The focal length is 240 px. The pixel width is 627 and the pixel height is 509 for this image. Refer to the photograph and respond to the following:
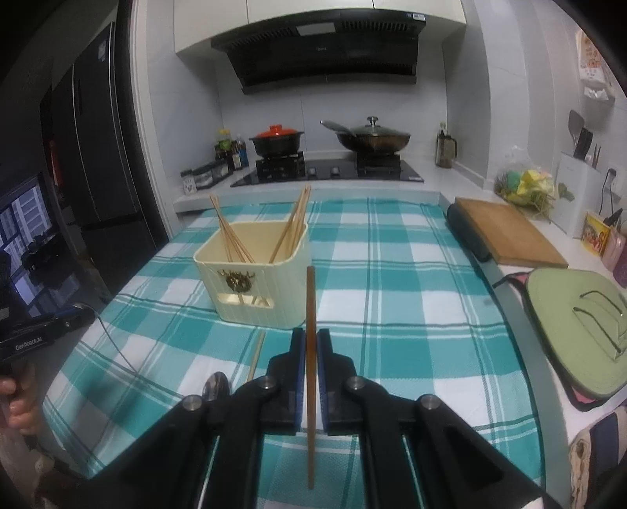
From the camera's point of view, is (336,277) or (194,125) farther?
(194,125)

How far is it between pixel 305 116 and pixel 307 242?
3.507 feet

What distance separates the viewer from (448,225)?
0.601m

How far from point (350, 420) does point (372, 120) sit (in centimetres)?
105.7

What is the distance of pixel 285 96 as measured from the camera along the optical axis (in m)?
1.043

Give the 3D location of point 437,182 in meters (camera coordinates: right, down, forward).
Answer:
(0.475, -0.330, 0.761)

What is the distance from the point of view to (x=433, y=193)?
68.2cm

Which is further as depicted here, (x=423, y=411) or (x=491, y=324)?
(x=491, y=324)

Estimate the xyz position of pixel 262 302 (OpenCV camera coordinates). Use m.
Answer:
(-0.069, 0.046, 0.350)

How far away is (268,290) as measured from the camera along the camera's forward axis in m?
0.323

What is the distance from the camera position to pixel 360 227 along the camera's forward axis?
619 mm

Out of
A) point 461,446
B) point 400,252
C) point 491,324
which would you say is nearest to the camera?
point 461,446

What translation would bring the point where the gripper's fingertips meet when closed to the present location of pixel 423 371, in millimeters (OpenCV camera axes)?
(152, 99, 147)

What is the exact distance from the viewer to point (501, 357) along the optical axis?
25.9 centimetres

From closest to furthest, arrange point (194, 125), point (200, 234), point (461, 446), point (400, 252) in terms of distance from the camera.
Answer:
1. point (461, 446)
2. point (400, 252)
3. point (200, 234)
4. point (194, 125)

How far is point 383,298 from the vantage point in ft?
1.316

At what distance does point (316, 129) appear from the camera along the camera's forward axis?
1140mm

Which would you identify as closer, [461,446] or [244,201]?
[461,446]

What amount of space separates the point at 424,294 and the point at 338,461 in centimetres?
31.0

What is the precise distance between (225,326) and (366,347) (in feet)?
0.761

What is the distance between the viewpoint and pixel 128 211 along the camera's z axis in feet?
2.877

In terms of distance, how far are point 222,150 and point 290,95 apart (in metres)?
0.472

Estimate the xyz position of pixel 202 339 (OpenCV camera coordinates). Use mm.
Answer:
(-176, 114, 360)

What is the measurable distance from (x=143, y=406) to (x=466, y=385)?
1.496 ft

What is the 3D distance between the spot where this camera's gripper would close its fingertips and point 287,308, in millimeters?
216

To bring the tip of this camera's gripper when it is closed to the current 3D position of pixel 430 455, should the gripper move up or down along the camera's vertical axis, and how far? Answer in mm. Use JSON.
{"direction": "down", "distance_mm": 18}

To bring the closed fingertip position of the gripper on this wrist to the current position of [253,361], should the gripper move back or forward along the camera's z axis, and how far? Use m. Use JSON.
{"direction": "forward", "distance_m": 0.190}
